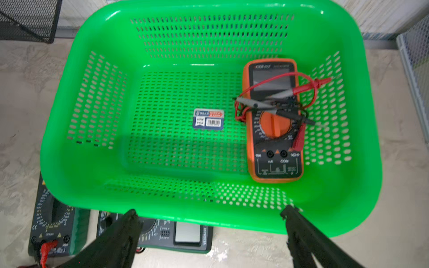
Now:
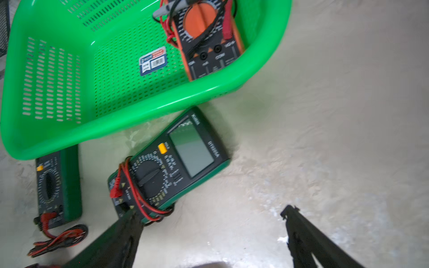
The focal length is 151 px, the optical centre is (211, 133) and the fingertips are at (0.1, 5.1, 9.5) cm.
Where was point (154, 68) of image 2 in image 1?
[208, 126]
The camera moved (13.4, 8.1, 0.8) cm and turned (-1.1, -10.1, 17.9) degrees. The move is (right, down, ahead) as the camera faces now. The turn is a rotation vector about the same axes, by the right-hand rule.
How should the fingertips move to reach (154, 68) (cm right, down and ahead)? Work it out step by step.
In image 1: (208, 126)
Lens distortion: small
Corrected for the turn = (208, 126) rotated by (1.1, 10.1, -17.9) degrees = (232, 120)
Parallax in x = 232 - 154 = 78 px
Pixels from centre = 232 - 211 = 21 px
Depth = (focal length × move right - pixels from centre × move ahead) / parallax = (151 × 13.4 - 21 × 0.8) / 78 = (2023.4 - 16.8) / 78 = 2006.6 / 78 = 25.7 cm
Right of the camera ≈ -9.7 cm
Down from the camera ≈ -10.3 cm
From the fingertips = (right, down, depth) - fingertips = (-9.7, -10.3, 25.7) - (0.1, 5.1, 9.5) = (-9.8, -15.4, 16.2) cm
If I closed now, would that point be between the fingertips? no
